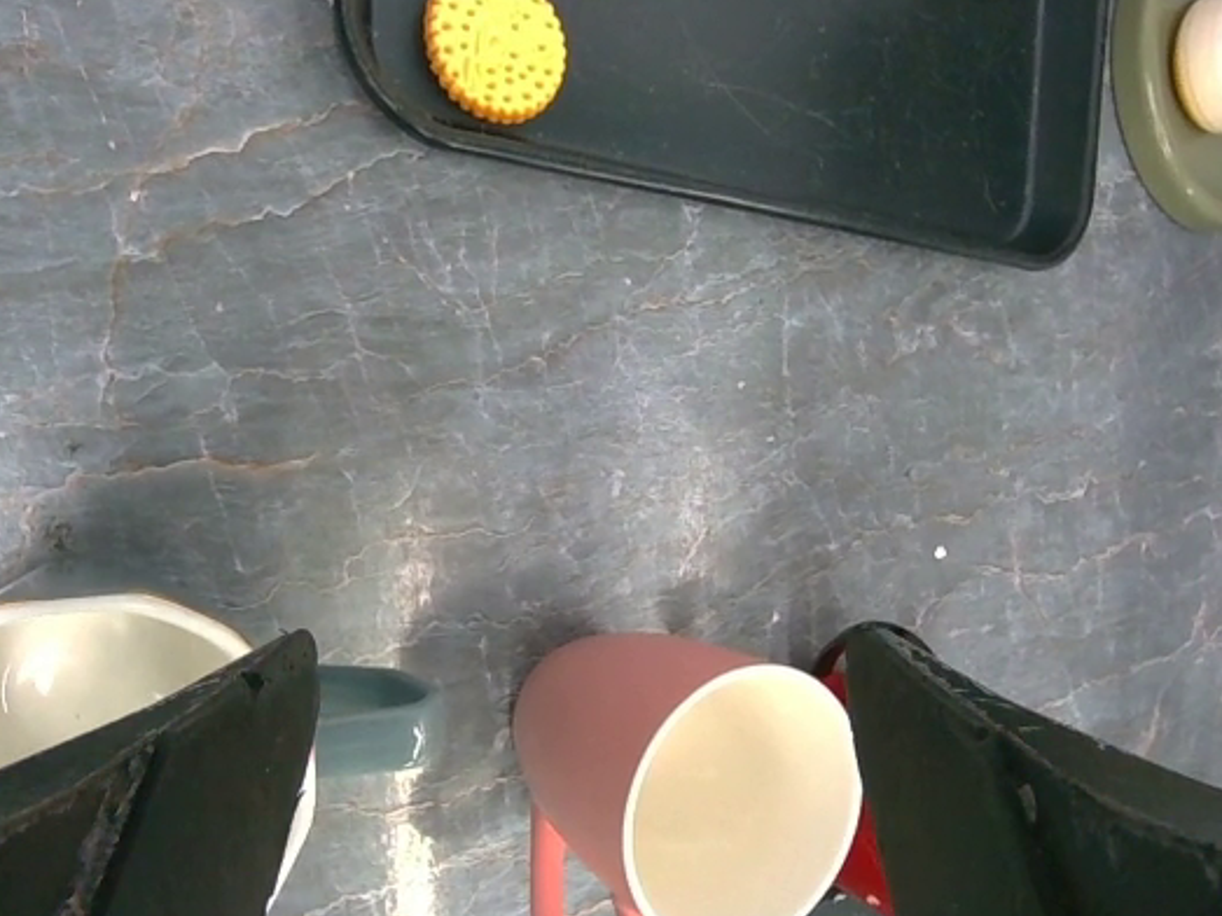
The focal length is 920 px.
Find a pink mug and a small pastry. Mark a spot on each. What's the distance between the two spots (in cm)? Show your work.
Pink mug: at (688, 762), depth ~ 30.2 cm
Small pastry: at (496, 45), depth ~ 29.3 cm
Offset in the image plane ~ 24.1 cm
Depth offset = 30.2 - 29.3 = 0.9 cm
Total distance = sqrt(offset in the image plane**2 + depth offset**2) = sqrt(24.1**2 + 0.9**2) = 24.1 cm
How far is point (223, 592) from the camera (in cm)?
28.1
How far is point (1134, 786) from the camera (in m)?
0.083
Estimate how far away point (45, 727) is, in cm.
26.1
